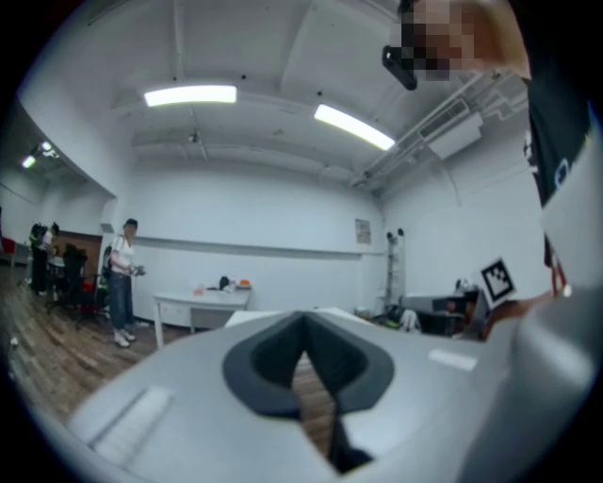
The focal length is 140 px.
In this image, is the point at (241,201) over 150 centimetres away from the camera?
Yes
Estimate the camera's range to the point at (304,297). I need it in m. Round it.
Approx. 2.43 metres
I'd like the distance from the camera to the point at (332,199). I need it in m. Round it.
Approx. 2.89 metres
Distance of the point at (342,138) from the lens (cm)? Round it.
Approx. 213 centimetres
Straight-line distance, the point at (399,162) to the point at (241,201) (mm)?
Approx. 3069 millimetres
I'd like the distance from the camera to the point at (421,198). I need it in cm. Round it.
Approx. 230 centimetres
